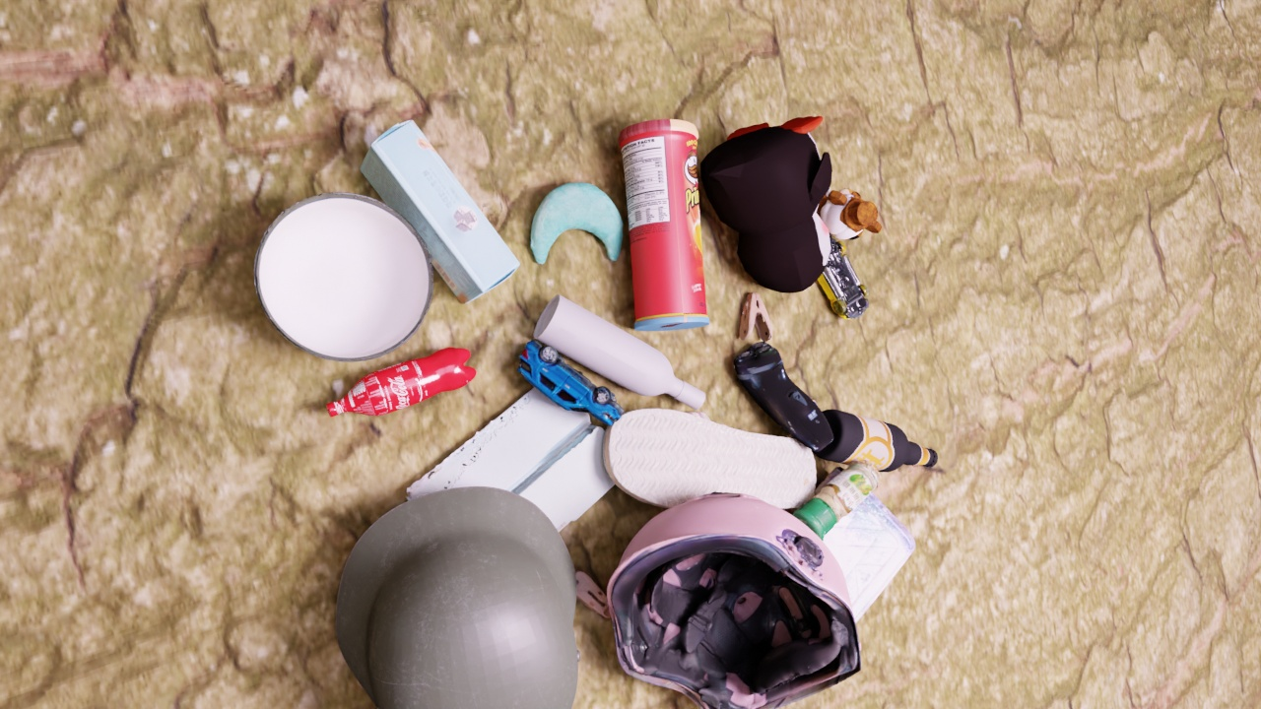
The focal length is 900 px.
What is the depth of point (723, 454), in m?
0.953
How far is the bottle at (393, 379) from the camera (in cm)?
85.9
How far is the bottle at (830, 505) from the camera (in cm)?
99.9
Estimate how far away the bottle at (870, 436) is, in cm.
107.4
